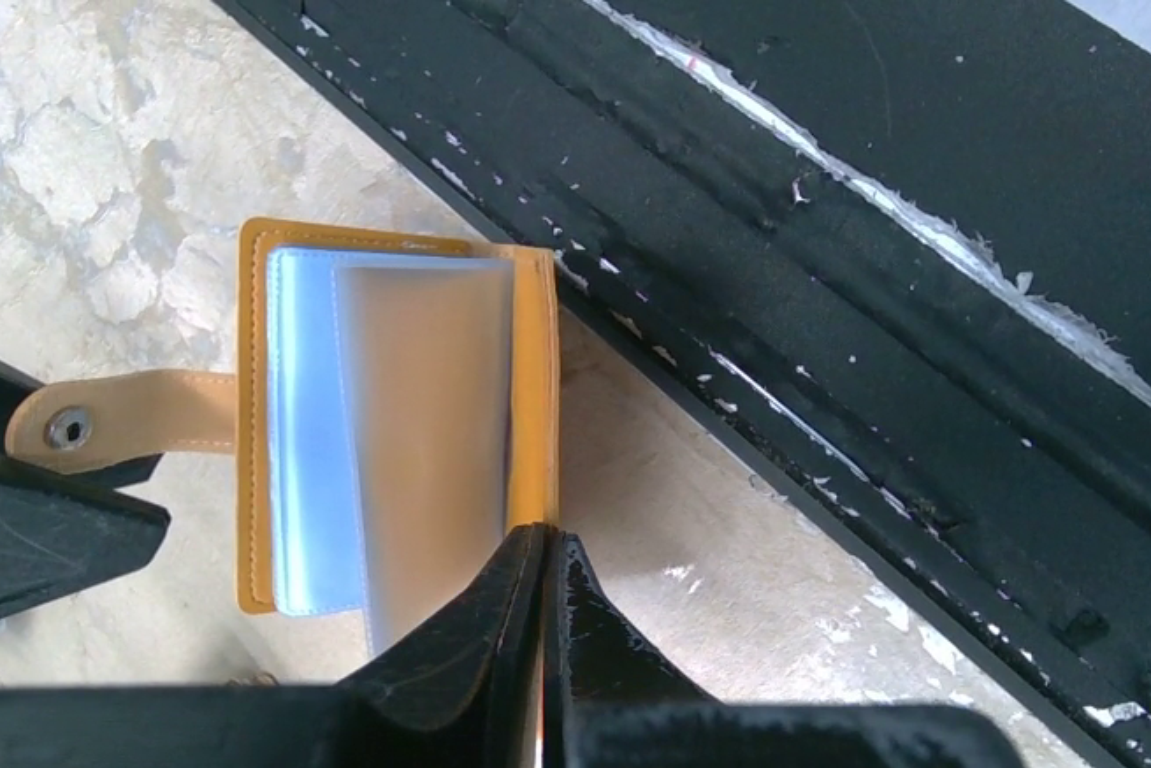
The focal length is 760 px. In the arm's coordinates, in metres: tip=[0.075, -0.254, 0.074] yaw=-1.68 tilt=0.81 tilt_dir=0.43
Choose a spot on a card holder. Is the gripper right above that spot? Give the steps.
Card holder: at (108, 420)
Spot straight below the gripper: (673, 481)
Error right in the image ≈ -0.102 m
Error up in the image ≈ 0.020 m
Image right, in the arm's axes = (cos(yaw), sin(yaw)) = (cos(-1.68), sin(-1.68)) = (-0.109, -0.994)
Image up, in the arm's axes = (-sin(yaw), cos(yaw)) = (0.994, -0.109)
Move = error right × image right + error up × image up = -0.102 × (-0.109, -0.994) + 0.020 × (0.994, -0.109) = (0.031, 0.099) m
Goal = tip + move = (0.075, -0.254) + (0.031, 0.099) = (0.106, -0.155) m
Length of the move = √(0.031² + 0.099²) = 0.104 m
Lined up (within 0.02 m)? 0.104 ≥ 0.02, so no
